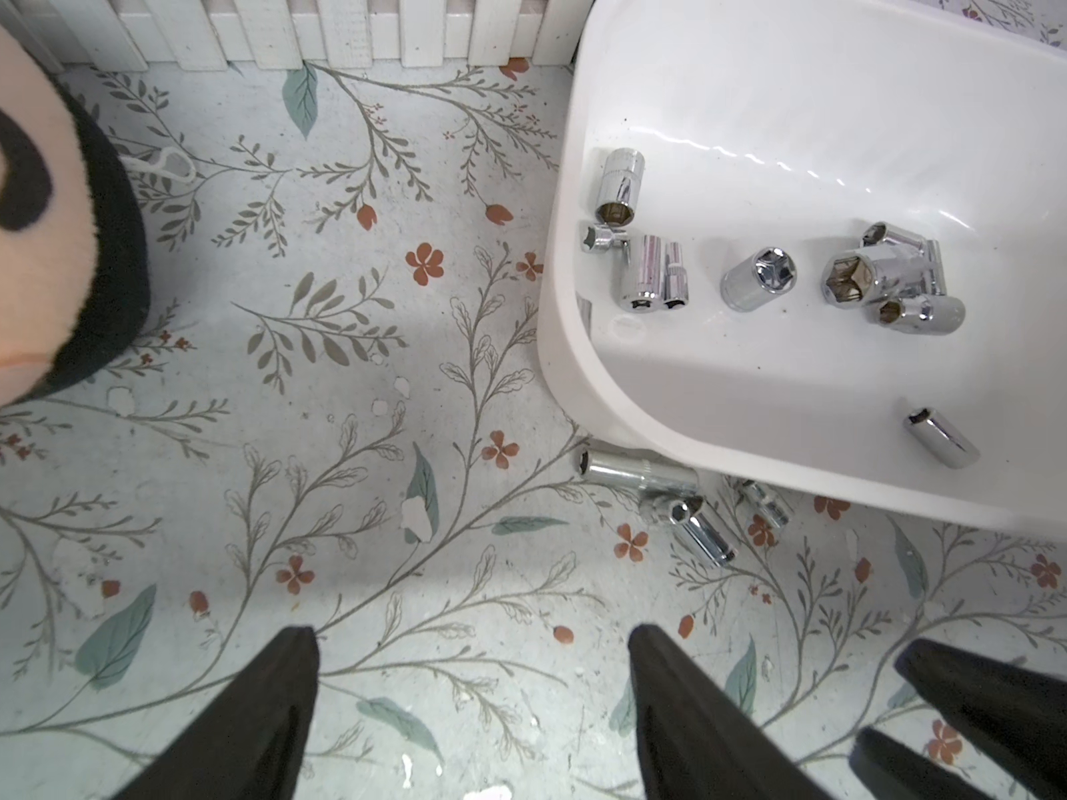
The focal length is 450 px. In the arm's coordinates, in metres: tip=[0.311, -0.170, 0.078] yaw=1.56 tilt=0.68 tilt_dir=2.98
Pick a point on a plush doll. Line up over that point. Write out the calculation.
Plush doll: at (8, 226)
Where the gripper would land: (460, 583)
Offset right in the image ~ -0.110 m
Offset up in the image ~ 0.088 m
Image right, in the arm's axes = (cos(yaw), sin(yaw)) = (cos(1.56), sin(1.56)) = (0.011, 1.000)
Image up, in the arm's axes = (-sin(yaw), cos(yaw)) = (-1.000, 0.011)
Move = offset right * image right + offset up * image up = -0.110 * (0.011, 1.000) + 0.088 * (-1.000, 0.011) = (-0.089, -0.109) m
New position = tip + move = (0.311, -0.170) + (-0.089, -0.109) = (0.222, -0.279) m
Distance to move = sqrt((-0.089)**2 + (-0.109)**2) = 0.141 m
Lined up already (within 0.02 m)? 0.141 >= 0.02, so no
